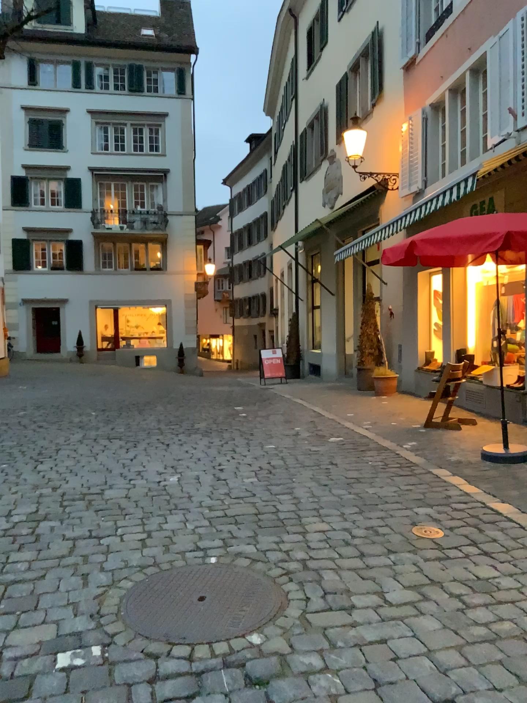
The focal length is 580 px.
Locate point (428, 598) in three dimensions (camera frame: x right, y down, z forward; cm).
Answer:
(77, 118, 270)

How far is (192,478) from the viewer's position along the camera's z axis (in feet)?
15.4

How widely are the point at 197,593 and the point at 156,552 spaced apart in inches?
22.1

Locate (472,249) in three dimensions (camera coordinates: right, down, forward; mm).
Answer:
(1681, -752, 4680)

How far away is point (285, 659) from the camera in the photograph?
2.22m

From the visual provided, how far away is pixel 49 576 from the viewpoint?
9.55ft

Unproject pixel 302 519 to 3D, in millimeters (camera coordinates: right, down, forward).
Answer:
(252, 1118, 3725)

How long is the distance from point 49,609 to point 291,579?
1.12m

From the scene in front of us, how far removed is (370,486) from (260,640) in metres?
2.27

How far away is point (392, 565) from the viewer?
304 cm

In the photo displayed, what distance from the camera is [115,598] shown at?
2.69 meters

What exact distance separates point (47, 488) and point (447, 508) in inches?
114

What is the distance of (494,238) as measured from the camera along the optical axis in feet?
14.7

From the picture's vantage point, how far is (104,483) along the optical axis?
14.8ft

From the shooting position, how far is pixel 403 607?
2625 millimetres

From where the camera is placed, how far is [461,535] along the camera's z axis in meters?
3.46
